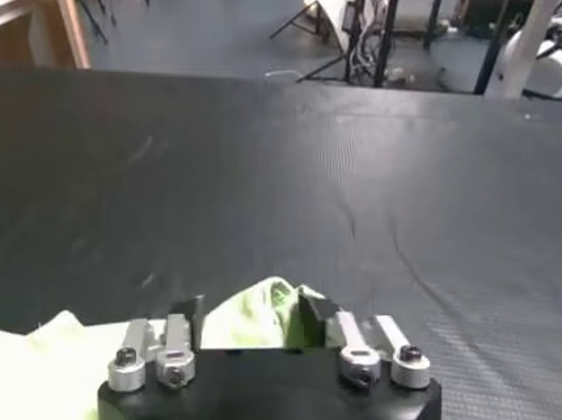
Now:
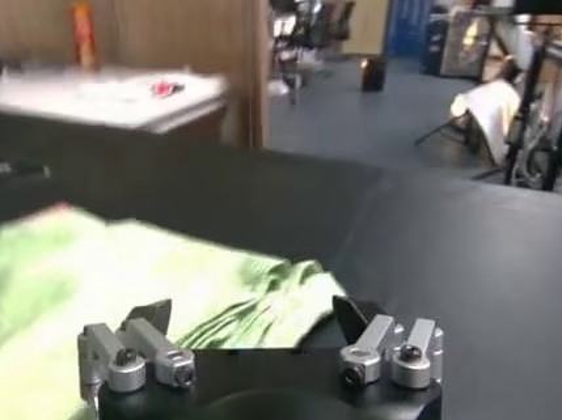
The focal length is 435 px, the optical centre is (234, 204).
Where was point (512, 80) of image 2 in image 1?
out of view
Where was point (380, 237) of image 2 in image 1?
[117, 155]
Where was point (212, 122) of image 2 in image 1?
[16, 35]
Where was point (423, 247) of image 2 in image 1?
[159, 160]
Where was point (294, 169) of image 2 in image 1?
[52, 87]
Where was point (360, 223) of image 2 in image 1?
[103, 141]
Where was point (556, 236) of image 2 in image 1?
[294, 128]
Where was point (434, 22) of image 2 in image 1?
out of view
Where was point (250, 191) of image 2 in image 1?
out of view
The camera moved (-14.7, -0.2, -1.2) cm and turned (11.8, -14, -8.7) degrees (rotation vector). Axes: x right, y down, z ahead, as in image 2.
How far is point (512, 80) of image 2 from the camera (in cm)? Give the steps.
Match in image 1: out of view, so can't triangulate
Depth by eye ≈ 331.1 cm
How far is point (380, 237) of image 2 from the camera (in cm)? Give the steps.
Match in image 1: (117, 155)
Lens distortion: small
Corrected for the turn = (117, 155) rotated by (-11.8, 14, 8.7) degrees = (228, 237)
Parallax in x = 228 - 380 = -152 px
Pixels from centre = 228 - 234 = -6 px
Depth = (focal length × move right - pixels from centre × move ahead) / parallax = (435 × (-14.7) - (-6) × (-1.2)) / (-152) = (-6394.5 - 7.2) / (-152) = -6401.7 / (-152) = 42.1 cm
